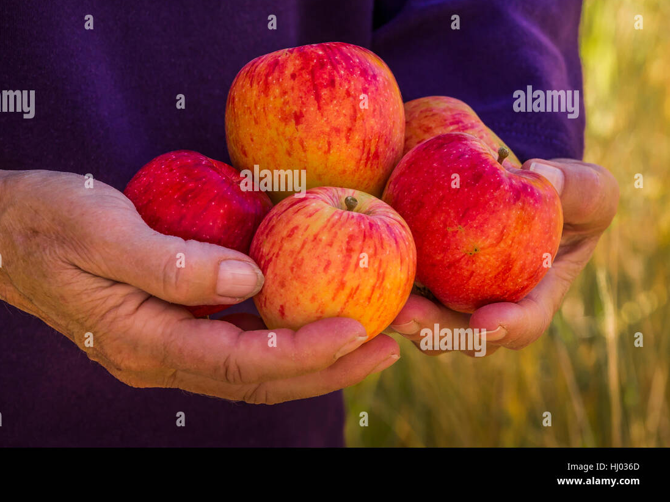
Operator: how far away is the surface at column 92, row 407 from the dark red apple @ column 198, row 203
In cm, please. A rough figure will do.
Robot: ~14 centimeters
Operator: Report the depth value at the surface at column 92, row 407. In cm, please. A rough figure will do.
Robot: ~50 centimeters
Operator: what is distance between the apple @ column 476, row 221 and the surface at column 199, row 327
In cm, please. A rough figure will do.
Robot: ~12 centimeters
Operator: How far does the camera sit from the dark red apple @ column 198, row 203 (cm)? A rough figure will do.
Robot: ~42 centimeters
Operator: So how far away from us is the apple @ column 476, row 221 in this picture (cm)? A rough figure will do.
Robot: ~41 centimeters
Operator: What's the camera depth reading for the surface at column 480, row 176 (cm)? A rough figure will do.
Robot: ~42 centimeters
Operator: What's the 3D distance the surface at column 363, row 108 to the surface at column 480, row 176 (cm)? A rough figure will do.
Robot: ~6 centimeters
